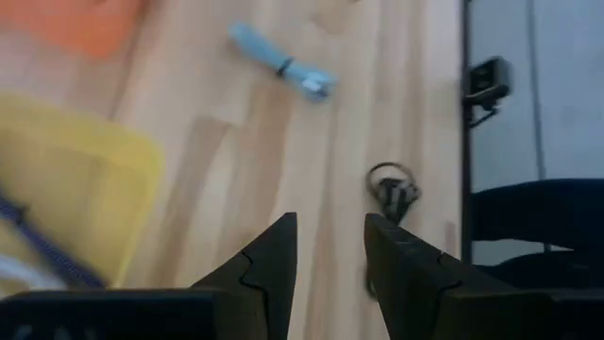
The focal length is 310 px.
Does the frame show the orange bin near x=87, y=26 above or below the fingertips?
In the frame, the orange bin near x=87, y=26 is above the fingertips.

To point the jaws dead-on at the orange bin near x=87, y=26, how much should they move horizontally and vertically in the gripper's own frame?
Go 18.5 cm left and 8.3 cm up.

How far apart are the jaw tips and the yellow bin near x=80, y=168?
Close to 21.0 cm.

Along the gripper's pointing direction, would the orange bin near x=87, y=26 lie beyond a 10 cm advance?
yes

